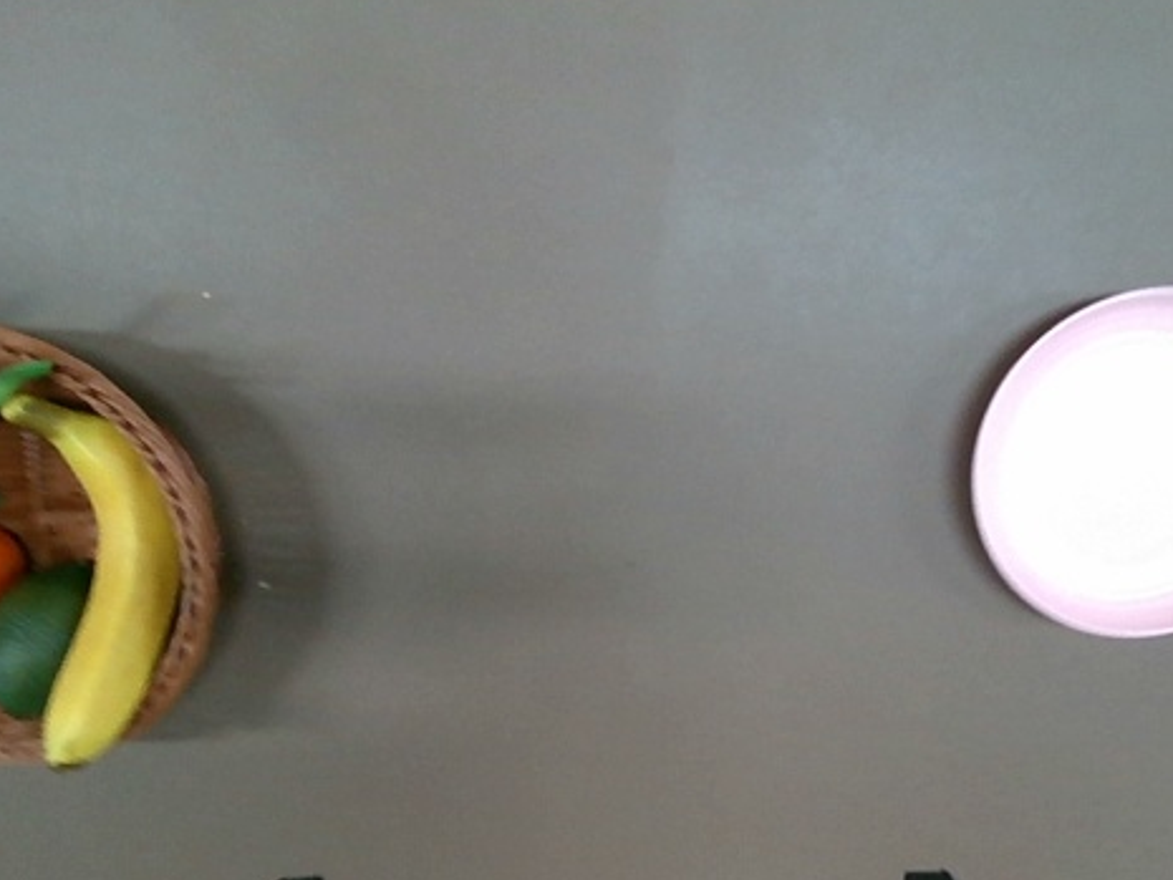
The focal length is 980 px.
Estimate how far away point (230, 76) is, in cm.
52.7
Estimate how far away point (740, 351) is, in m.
0.555
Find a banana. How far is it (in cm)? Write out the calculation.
Position in the image: (124, 631)
Edges: (81, 411), (122, 734)
Size in pixels = √((122 - 81)² + (734 - 411)²) = 326 px
True size ≈ 17.5 cm
Distance = focal length · true size / size in pixels = 980 · 17.5 / 326 = 52.6 cm
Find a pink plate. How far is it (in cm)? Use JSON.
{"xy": [1156, 442], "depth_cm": 55.5}
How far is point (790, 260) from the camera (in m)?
0.543
